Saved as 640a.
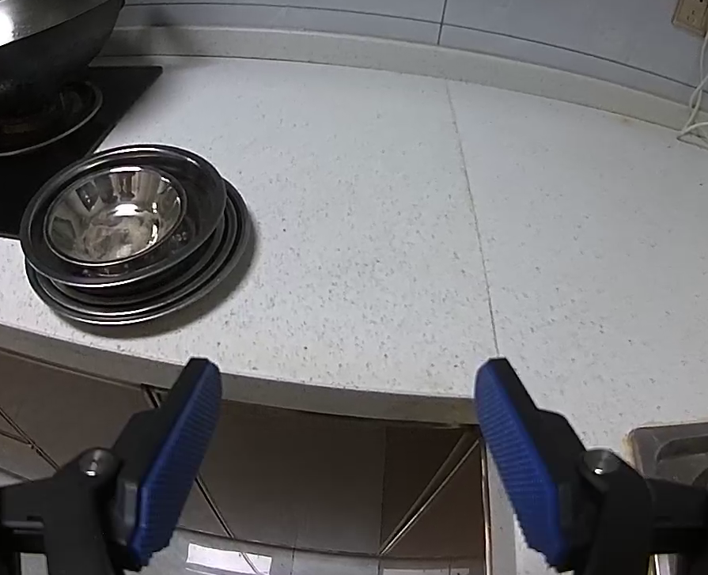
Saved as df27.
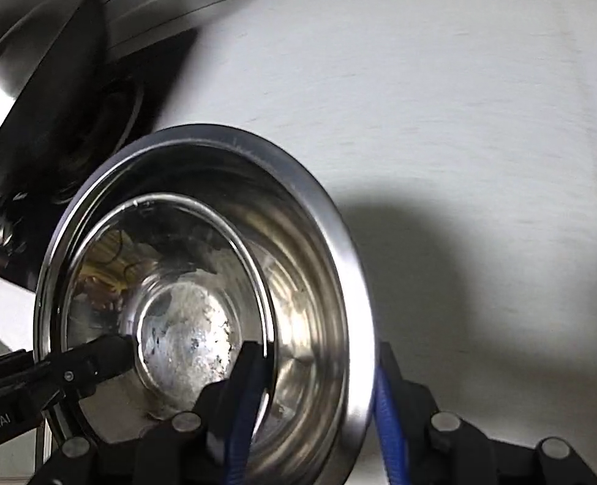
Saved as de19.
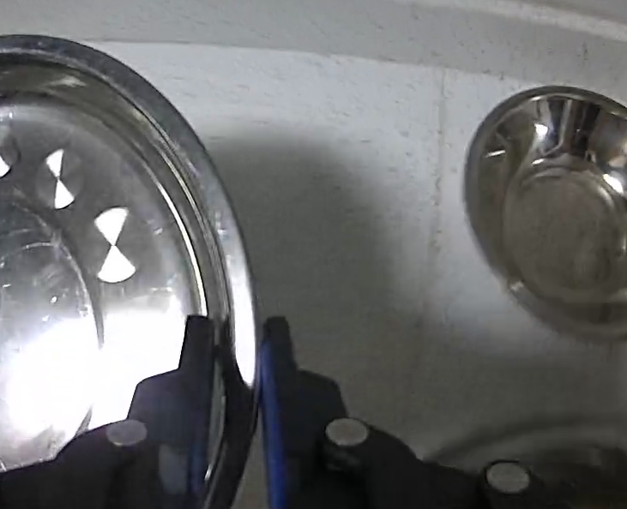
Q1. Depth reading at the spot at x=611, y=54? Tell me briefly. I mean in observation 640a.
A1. 67.7 cm.

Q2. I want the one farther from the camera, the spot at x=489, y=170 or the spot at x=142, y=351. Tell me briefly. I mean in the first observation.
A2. Probably the spot at x=489, y=170.

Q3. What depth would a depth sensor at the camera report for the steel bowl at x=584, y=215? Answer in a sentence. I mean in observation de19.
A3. I'd say 24.7 cm.

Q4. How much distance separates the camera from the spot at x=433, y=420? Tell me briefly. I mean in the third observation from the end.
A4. 38.1 cm, roughly.

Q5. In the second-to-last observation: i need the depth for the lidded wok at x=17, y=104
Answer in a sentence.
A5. I'd say 26.4 cm.

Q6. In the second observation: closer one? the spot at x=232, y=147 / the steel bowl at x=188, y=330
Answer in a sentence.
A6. That would be the spot at x=232, y=147.

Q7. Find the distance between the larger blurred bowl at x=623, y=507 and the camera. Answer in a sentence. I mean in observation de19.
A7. That's 19.9 cm.

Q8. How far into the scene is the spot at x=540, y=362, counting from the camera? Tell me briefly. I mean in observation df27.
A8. 19.1 cm or so.

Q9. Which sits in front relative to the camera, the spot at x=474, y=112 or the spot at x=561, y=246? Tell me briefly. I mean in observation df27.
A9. Should be the spot at x=561, y=246.

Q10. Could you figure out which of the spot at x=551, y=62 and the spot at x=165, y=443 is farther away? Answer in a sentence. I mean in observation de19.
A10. The spot at x=551, y=62, it's more distant.

